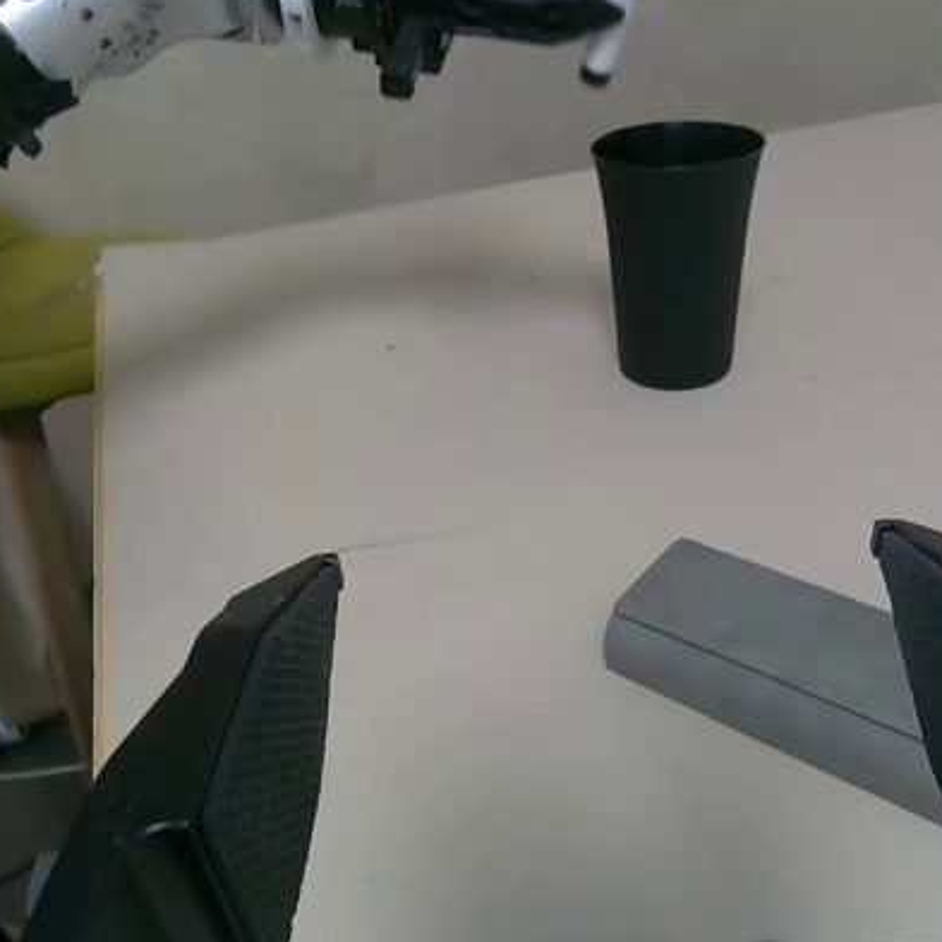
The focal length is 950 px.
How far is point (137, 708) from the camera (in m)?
0.34
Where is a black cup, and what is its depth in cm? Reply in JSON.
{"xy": [679, 178], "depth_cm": 42.0}
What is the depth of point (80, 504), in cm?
102.0
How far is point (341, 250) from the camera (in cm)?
70.4
